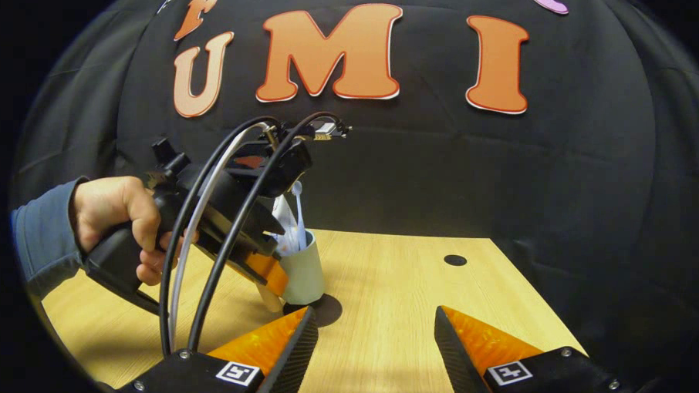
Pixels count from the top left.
depth reading for the coaster at <328, 307>:
14.1 in
farther object (pixel <454, 68> | pixel <459, 192>):
Pixel <459, 192>
depth reading for pixel <495, 201>:
22.8 in
pixel <464, 78> depth (from camera):
18.9 in
Euclidean distance the coaster at <328, 307> to pixel <454, 68>:
24.4 in
pixel <464, 78> to pixel <560, 72> dist:
11.6 in
pixel <560, 78> distance from viewpoint:
15.6 in
